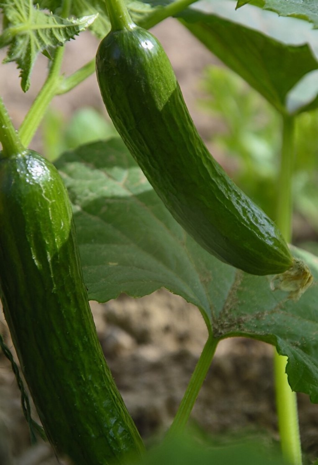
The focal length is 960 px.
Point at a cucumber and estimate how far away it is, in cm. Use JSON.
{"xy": [180, 152], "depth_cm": 46.6}
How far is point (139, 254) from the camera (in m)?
0.575
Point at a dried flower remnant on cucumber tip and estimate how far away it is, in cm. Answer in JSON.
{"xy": [293, 279], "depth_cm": 50.2}
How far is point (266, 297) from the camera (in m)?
0.564
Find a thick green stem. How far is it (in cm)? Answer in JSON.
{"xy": [193, 387], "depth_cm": 51.0}
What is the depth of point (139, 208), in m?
0.607
